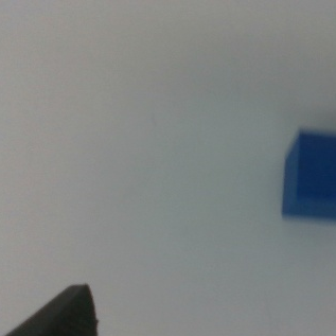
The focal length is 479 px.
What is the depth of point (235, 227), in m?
0.343
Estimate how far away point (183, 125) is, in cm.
36.5
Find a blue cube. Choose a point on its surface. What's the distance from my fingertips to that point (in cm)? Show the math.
Where the fingertips would meet: at (246, 315), depth ~ 11.9 cm
Blue cube: at (327, 174), depth ~ 30.8 cm
Forward = object depth - fingertip depth = 30.8 - 11.9 = 18.9 cm
Right of the fingertips ~ 5.8 cm
Down from the fingertips ~ -4.1 cm
Distance = sqrt(forward**2 + right**2 + down**2) = sqrt(18.9**2 + 5.8**2 + (-4.1)**2) = 20.2 cm
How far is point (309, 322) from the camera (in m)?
0.326
